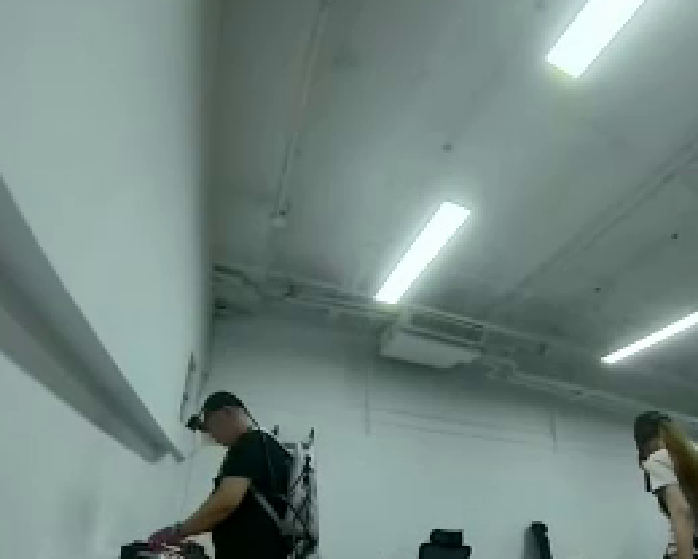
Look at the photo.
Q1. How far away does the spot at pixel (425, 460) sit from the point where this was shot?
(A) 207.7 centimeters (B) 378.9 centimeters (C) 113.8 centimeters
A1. (B) 378.9 centimeters

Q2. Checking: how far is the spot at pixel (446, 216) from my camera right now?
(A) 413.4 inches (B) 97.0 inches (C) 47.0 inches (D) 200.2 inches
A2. (B) 97.0 inches

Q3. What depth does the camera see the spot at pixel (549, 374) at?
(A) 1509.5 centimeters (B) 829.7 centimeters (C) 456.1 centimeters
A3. (C) 456.1 centimeters

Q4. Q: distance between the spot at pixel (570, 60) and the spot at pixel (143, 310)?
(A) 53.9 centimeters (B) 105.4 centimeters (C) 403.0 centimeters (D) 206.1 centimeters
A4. (D) 206.1 centimeters

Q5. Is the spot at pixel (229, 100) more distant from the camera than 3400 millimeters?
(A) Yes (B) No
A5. (B) No

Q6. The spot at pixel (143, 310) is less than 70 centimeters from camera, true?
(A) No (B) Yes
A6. (A) No

